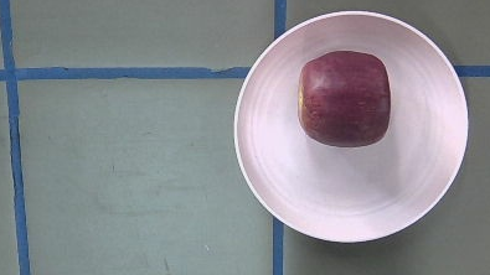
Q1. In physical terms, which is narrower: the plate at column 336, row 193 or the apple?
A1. the apple

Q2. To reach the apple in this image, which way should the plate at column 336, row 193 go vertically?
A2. up

